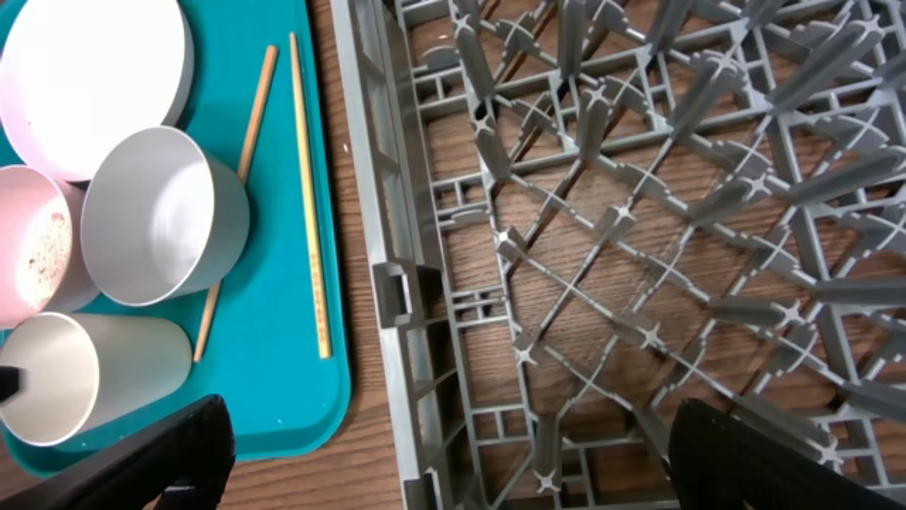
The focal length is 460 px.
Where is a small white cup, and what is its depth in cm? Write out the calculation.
Position in the image: (102, 361)
Edge pixels: (95, 315), (95, 427)
Apparent size = 427 - 315 = 112 px
Actual size: about 6.5 cm
Distance from the camera = focal length * actual size / apparent size = 460 * 6.5 / 112 = 26.7 cm
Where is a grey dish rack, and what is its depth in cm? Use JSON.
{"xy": [835, 99], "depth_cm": 24.6}
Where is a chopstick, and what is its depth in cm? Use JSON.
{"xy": [269, 65], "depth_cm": 34.1}
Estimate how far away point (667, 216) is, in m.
0.273
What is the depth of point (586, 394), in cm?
27.1
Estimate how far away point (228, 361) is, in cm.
33.4
